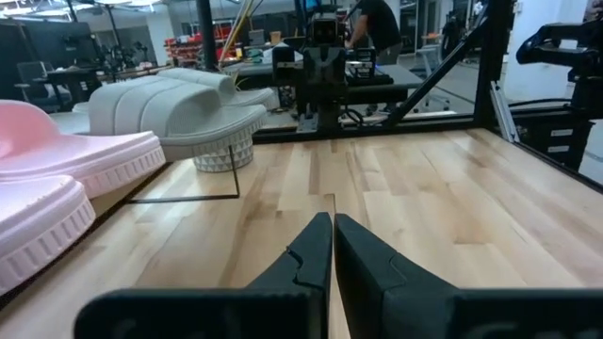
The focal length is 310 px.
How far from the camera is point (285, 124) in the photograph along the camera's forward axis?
629 millimetres

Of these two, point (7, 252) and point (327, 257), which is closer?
point (327, 257)

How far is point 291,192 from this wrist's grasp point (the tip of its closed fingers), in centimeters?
29.8

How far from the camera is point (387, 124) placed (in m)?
0.577

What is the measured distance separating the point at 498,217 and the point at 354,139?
0.868 feet

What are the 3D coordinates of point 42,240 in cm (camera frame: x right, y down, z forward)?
(-12.2, 3.2, 14.1)

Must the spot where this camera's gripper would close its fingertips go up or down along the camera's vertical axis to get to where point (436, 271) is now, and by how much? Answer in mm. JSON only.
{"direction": "down", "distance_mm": 69}

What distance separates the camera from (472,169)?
0.414 meters

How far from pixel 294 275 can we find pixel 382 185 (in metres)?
0.354

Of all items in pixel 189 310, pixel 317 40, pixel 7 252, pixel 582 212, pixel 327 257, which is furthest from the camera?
pixel 317 40

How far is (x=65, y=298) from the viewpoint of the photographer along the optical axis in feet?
0.923

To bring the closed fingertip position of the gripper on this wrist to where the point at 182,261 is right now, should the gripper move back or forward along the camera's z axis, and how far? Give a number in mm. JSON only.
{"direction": "forward", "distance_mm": 195}

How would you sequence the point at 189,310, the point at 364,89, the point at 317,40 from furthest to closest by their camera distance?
the point at 364,89 > the point at 317,40 > the point at 189,310

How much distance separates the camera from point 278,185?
1.390ft

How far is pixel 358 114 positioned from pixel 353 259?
1.939 ft

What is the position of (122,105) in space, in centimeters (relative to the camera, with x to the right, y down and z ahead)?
(-18.8, -6.9, 31.3)

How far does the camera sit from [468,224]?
1.044ft

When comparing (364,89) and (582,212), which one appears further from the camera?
(364,89)

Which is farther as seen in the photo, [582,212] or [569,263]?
[582,212]

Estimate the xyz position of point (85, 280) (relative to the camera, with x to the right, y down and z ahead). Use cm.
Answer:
(-21.7, 10.7, 29.9)

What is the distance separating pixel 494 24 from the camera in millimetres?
593

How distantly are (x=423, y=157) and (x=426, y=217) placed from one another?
14.5cm

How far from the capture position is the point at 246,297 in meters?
0.035

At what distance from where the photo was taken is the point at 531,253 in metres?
0.276

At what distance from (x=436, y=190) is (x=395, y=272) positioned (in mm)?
346

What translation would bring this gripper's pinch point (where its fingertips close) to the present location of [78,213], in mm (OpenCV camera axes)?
(-131, 3, 53)

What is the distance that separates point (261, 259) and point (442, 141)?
1.171 feet
